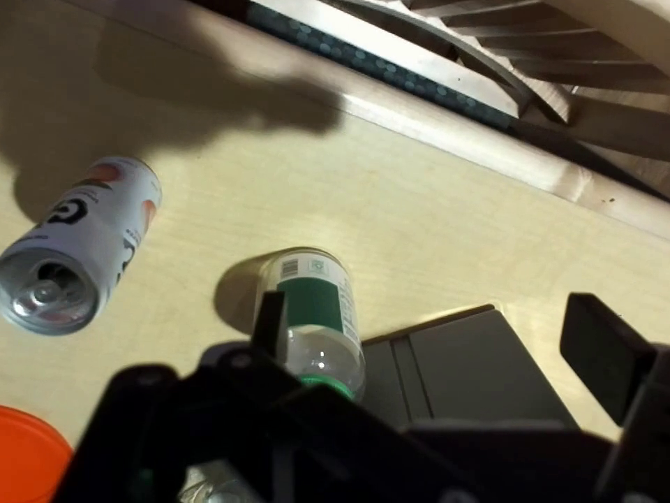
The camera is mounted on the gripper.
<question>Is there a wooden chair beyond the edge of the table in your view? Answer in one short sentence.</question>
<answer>Yes, part of a wooden chair is visible beyond the table's edge.</answer>
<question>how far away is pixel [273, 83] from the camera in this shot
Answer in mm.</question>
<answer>366 millimetres</answer>
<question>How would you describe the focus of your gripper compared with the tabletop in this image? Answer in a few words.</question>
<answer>Gripper blurry, tabletop sharper</answer>
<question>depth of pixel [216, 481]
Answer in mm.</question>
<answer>556 millimetres</answer>
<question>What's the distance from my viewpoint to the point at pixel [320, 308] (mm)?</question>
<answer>360 millimetres</answer>
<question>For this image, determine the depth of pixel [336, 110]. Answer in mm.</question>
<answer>379 millimetres</answer>
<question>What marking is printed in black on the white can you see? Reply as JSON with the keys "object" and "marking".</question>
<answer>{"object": "white can", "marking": "large black lettering"}</answer>
